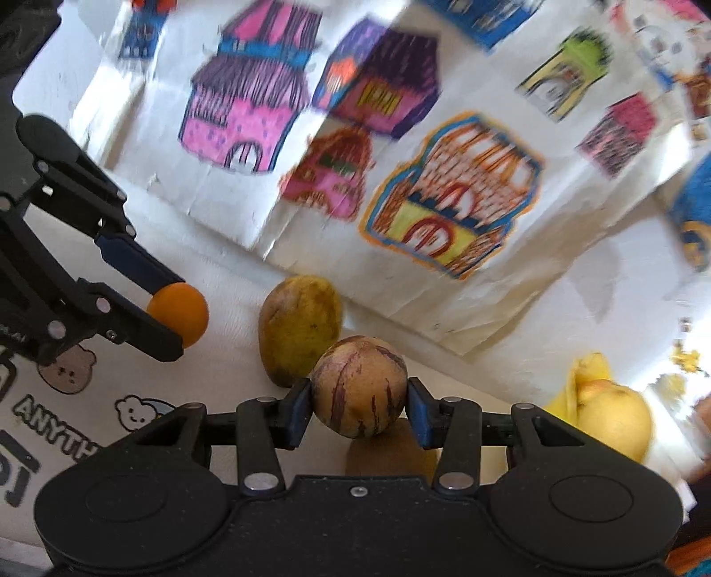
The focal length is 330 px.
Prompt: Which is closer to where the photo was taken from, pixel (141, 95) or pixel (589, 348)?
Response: Pixel (141, 95).

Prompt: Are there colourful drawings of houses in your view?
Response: Yes, several colourful house drawings are in view.

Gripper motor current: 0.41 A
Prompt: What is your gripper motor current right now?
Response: My gripper motor current is 0.41 A.

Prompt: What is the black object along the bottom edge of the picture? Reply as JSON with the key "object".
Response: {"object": "robot gripper"}

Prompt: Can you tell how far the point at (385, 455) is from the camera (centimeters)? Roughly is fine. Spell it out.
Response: Sixteen centimetres.

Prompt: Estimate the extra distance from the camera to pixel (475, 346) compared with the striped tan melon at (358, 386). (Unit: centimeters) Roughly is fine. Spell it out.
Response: Fourteen centimetres.

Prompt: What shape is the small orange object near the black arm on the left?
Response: It is round, like a ball.

